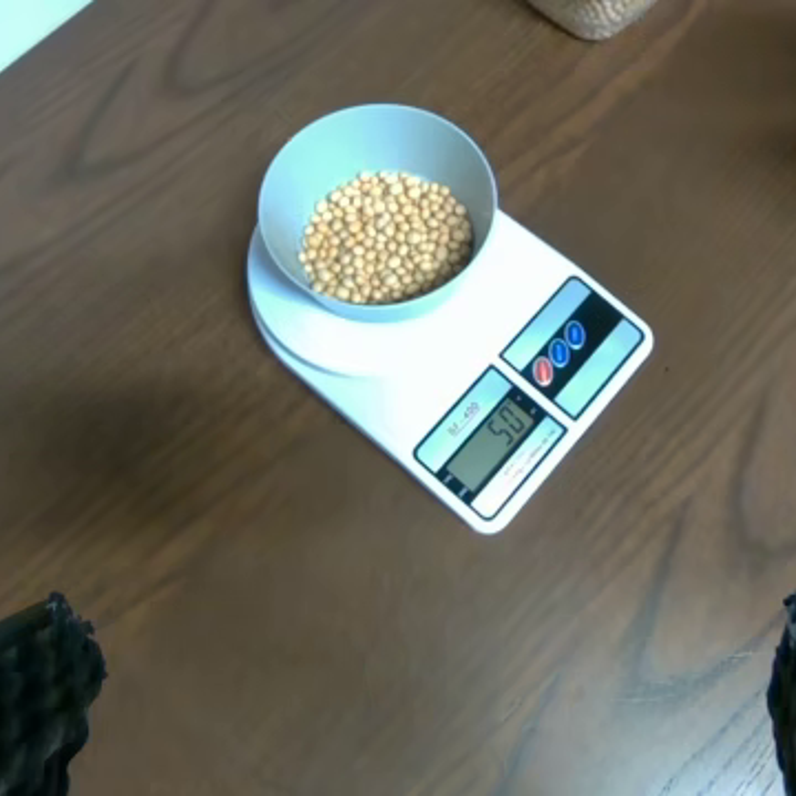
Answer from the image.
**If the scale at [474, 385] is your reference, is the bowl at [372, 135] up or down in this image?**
up

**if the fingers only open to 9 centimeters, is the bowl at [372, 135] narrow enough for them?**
no

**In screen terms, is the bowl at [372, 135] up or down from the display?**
up

